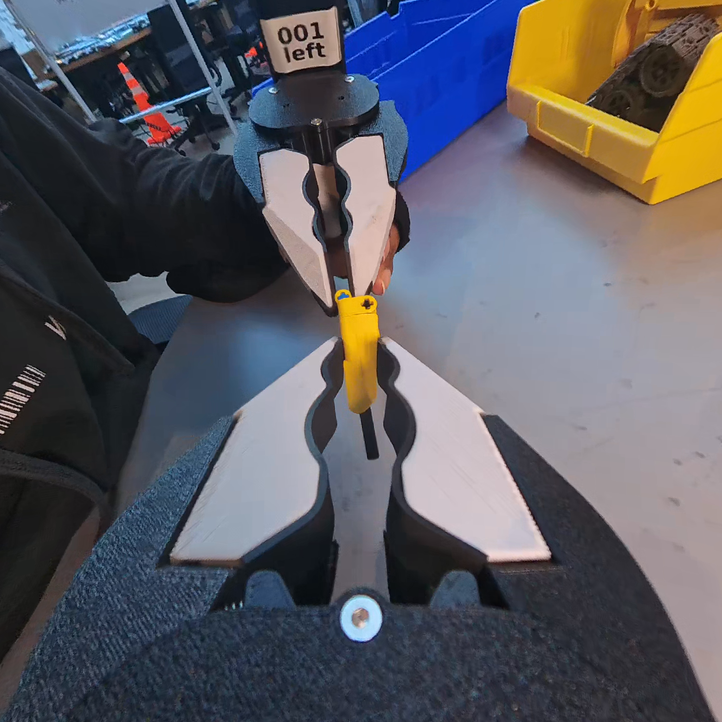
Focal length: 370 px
The depth offset of the surface at column 602, row 179 relative to the surface at column 242, row 132 is 109 millimetres.
From the camera's viewpoint, the closer of the surface at column 118, row 428 and the surface at column 3, row 9 is the surface at column 118, row 428.
Depth comparison of the surface at column 554, row 564 and the surface at column 34, row 217: the farther is the surface at column 34, row 217.
A string stretched from the surface at column 34, row 217 to the surface at column 118, row 428 would measure 160 millimetres.
The surface at column 141, row 434 is at a depth of 285 millimetres.
The surface at column 3, row 9 and the surface at column 242, row 132 are 4715 millimetres apart.
The surface at column 602, row 179 lies at a distance from the surface at column 141, row 434 of about 429 millimetres.
